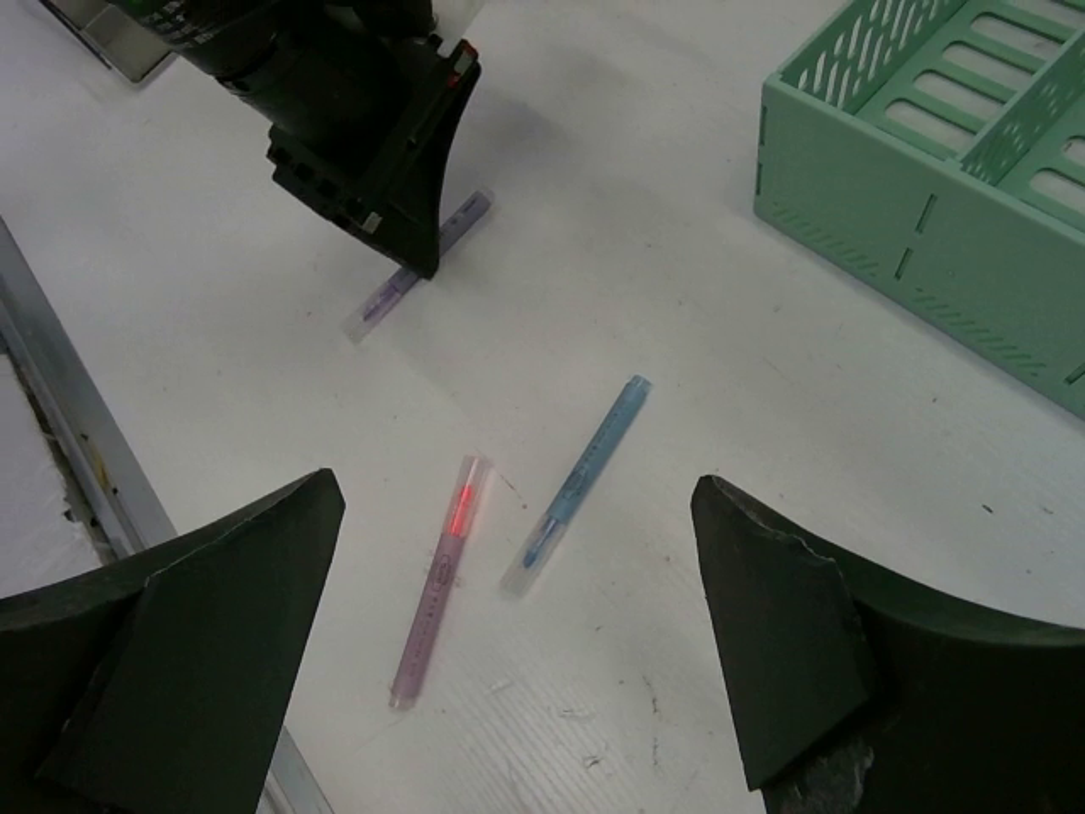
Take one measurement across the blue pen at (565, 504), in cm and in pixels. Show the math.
True size ≈ 12.0 cm
Edge pixels: (511, 591), (644, 378)
Apparent size = sqrt((644 - 511)^2 + (591 - 378)^2) = 251 px
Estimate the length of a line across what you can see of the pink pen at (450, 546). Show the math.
True size ≈ 12.2 cm
Edge pixels: (400, 708), (479, 457)
Apparent size = sqrt((479 - 400)^2 + (708 - 457)^2) = 263 px
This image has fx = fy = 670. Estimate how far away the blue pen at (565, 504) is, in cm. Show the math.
Distance from the camera = focal length * true size / apparent size = 670 * 12.0 / 251 = 32.0 cm
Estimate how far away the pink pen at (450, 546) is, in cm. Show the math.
Distance from the camera = focal length * true size / apparent size = 670 * 12.2 / 263 = 31.1 cm
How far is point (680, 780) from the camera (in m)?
0.27
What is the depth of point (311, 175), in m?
0.31
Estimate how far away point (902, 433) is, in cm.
29.5
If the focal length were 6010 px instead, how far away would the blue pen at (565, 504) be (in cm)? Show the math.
Distance from the camera = focal length * true size / apparent size = 6010 * 12.0 / 251 = 287.3 cm
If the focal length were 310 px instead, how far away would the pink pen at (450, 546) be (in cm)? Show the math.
Distance from the camera = focal length * true size / apparent size = 310 * 12.2 / 263 = 14.4 cm
